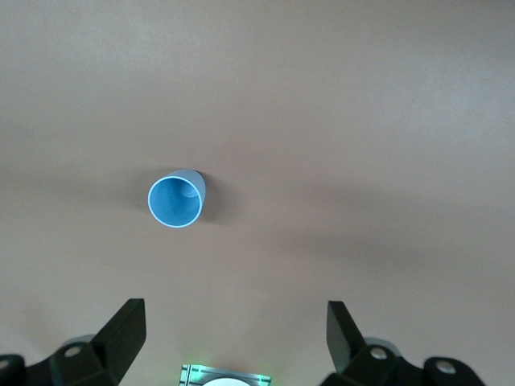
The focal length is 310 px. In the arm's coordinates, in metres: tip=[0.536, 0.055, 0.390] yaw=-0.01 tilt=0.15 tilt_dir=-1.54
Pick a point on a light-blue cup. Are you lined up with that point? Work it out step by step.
Light-blue cup: pixel (178, 195)
Going straight down, the gripper lands at: (249, 169)
Gap right in the image: about -0.124 m
Gap up in the image: about -0.043 m
Image right, in the arm's axes = (cos(yaw), sin(yaw)) = (cos(-0.01), sin(-0.01)) = (1.000, -0.010)
Image up, in the arm's axes = (-sin(yaw), cos(yaw)) = (0.010, 1.000)
Move = gap right * image right + gap up * image up = -0.124 * (1.000, -0.010) + (-0.043) * (0.010, 1.000) = (-0.124, -0.042) m
Target = tip + move = (0.536, 0.055) + (-0.124, -0.042) = (0.412, 0.013) m
Distance to move = sqrt((-0.124)^2 + (-0.042)^2) = 0.131 m
Lined up (within 0.02 m)? 0.131 >= 0.02, so no
